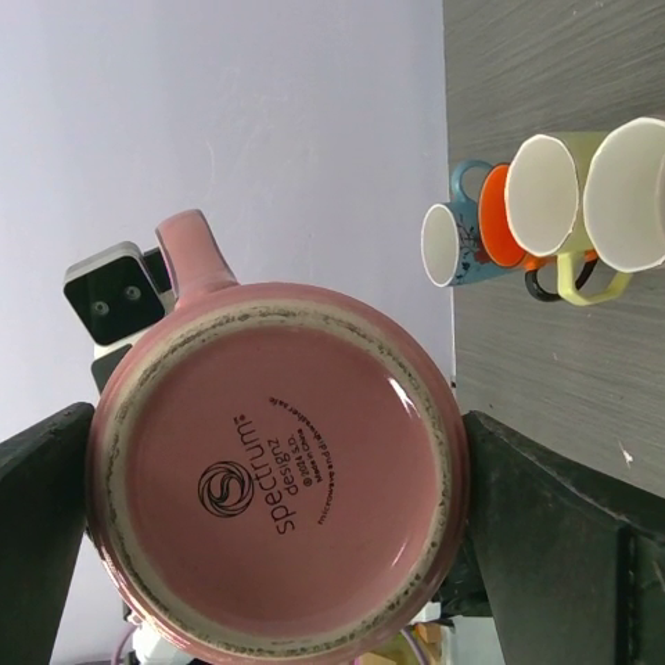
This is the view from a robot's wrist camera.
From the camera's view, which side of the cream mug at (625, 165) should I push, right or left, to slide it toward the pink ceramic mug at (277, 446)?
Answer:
right
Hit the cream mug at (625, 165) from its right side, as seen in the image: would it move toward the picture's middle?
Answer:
yes
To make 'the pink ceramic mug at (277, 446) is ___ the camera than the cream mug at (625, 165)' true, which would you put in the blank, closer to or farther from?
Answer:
closer to
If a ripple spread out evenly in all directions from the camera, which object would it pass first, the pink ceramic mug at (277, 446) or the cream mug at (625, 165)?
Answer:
the pink ceramic mug
